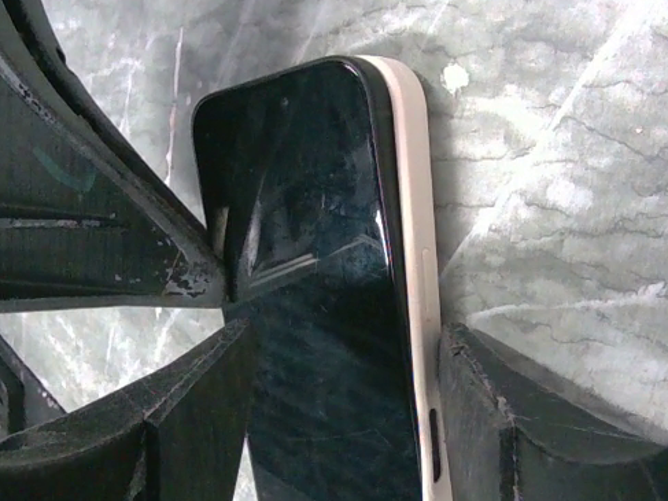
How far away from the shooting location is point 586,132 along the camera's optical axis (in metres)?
0.121

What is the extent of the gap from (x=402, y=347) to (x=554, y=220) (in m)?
0.046

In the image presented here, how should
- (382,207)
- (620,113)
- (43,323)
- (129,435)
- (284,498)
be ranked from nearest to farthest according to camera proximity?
(129,435) → (620,113) → (382,207) → (284,498) → (43,323)

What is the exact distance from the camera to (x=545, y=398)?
0.298ft

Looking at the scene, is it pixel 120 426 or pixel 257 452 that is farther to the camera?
pixel 257 452

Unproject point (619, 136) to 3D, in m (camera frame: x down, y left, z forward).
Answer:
(-0.023, -0.058, 0.117)

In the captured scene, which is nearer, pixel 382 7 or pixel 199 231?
pixel 382 7

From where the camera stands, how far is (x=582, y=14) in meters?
0.119

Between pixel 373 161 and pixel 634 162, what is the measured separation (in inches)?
2.18

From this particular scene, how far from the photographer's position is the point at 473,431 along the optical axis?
3.65 inches

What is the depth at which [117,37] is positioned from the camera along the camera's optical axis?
247 mm

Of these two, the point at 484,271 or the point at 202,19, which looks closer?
the point at 484,271

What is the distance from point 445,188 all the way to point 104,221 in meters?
0.091

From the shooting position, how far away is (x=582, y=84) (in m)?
0.121

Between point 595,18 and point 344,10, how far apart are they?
7.0 cm

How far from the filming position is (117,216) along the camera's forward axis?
0.165 metres

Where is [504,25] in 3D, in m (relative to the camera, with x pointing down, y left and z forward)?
(-0.050, -0.038, 0.131)

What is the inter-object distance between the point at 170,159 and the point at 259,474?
4.72 inches

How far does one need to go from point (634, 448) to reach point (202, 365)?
0.073 metres

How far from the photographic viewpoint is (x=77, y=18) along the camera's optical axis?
0.268 m

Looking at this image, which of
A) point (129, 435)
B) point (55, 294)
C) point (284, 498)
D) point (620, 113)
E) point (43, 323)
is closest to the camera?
point (129, 435)

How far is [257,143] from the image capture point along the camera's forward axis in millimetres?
165

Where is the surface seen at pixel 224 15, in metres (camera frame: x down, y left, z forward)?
(-0.077, 0.036, 0.198)
